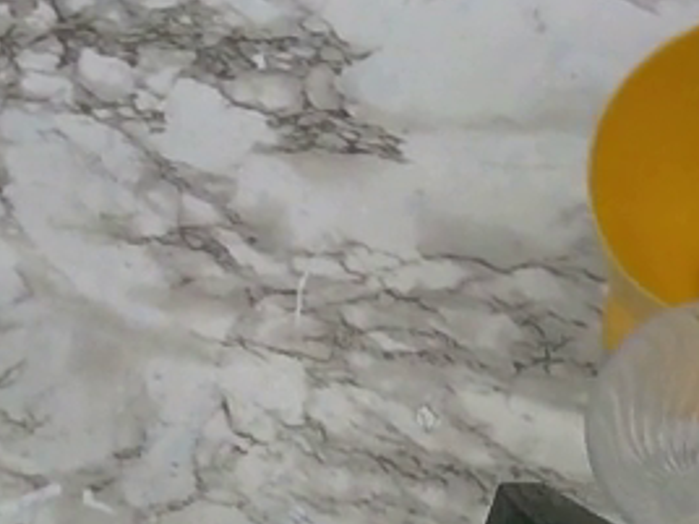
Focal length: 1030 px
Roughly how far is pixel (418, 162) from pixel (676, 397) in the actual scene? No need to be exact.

My estimate is 26 cm.

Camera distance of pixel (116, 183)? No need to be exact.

Approximately 50 cm.

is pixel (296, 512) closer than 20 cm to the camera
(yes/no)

no

